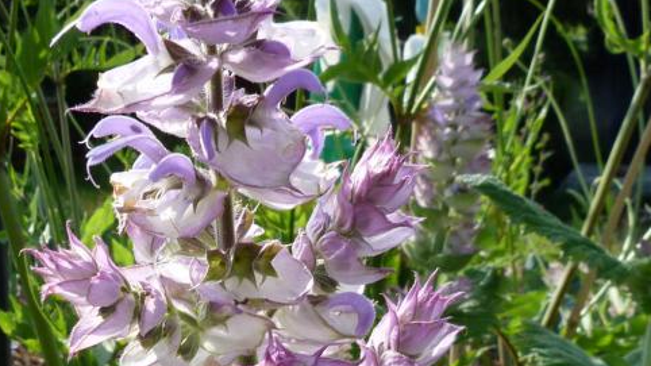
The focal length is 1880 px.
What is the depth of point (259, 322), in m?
0.715
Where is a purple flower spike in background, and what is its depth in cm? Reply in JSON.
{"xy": [453, 158], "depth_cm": 135.2}
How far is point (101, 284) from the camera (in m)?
0.719
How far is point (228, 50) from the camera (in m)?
0.699
